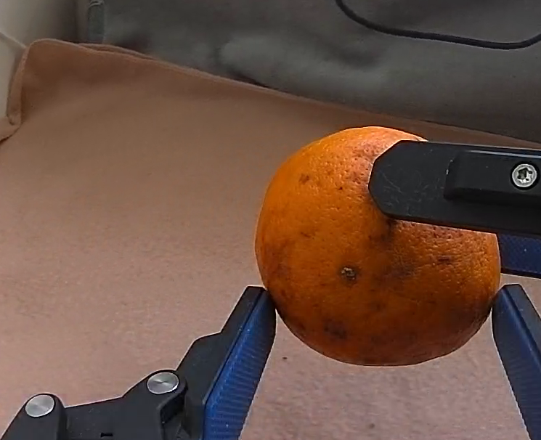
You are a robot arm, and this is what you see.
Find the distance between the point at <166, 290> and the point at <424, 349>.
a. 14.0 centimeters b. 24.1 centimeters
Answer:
a
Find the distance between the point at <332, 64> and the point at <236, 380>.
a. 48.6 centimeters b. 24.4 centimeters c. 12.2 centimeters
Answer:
b
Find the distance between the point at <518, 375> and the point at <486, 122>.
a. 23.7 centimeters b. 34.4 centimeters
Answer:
a
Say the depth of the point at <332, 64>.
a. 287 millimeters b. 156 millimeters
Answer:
a
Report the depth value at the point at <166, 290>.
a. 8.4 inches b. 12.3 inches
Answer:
a
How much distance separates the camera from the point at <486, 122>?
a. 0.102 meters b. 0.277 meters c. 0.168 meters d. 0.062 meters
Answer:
b
